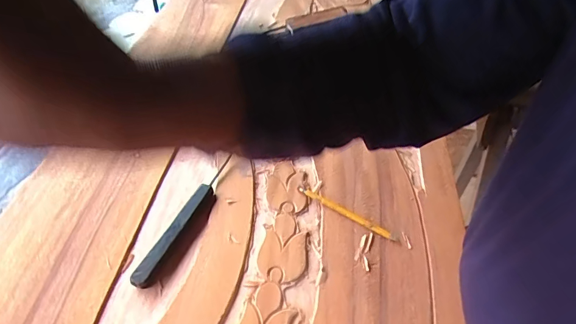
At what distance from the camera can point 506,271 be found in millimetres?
324

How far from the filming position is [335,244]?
0.484 m

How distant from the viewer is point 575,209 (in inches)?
9.62

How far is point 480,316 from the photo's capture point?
0.364 meters

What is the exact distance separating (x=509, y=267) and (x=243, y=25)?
28.57 inches

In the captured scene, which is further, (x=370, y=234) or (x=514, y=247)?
(x=370, y=234)

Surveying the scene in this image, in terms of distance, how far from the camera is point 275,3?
3.034 feet

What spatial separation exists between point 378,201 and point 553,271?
0.267m

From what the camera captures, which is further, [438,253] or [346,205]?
[346,205]

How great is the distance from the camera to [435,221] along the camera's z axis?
1.647 ft

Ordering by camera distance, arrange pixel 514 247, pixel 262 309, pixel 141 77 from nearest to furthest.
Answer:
pixel 141 77 < pixel 514 247 < pixel 262 309

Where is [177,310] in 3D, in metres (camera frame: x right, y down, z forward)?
(-0.120, 0.162, 0.432)

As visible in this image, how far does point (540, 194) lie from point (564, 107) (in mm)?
63

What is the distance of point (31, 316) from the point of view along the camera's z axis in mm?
425

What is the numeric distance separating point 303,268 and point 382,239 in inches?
4.12

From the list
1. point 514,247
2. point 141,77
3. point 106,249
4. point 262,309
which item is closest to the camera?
point 141,77

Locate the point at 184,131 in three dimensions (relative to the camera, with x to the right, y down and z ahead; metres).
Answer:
(-0.052, -0.016, 0.200)

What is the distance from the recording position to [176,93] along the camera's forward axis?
18.2 cm

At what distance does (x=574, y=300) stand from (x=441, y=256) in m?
0.216

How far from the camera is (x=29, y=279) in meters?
0.453

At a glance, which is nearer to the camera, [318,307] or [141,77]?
[141,77]

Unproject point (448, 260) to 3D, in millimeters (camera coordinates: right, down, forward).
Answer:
(186, 114, 461)

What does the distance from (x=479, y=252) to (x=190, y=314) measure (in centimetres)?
30.0
